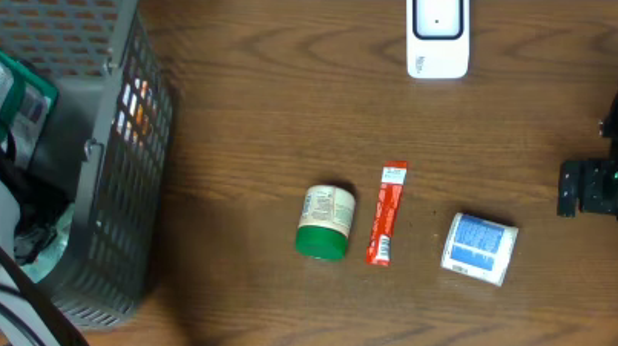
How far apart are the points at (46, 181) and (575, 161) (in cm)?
62.3
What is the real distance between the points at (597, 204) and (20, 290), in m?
0.577
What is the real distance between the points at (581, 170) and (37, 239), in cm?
64.0
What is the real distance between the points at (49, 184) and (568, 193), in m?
0.608
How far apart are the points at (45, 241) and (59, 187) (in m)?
0.066
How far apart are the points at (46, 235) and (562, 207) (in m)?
0.605
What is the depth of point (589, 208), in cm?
78.8
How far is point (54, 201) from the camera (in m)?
0.824
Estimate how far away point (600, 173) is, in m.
0.799
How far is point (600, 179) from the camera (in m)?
0.797
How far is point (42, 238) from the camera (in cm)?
81.6
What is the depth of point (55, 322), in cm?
50.7
